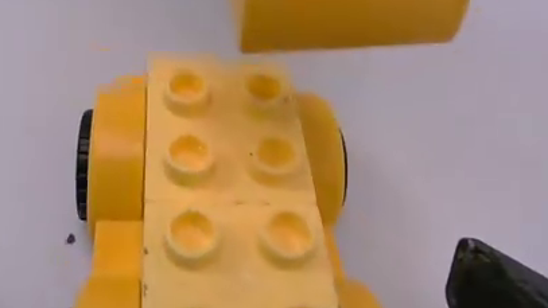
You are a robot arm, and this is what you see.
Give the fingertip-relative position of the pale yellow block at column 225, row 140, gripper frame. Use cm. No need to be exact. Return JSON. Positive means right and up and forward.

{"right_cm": 0, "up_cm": 2, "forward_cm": 2}

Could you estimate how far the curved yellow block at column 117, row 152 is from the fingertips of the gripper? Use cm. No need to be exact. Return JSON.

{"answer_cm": 3}

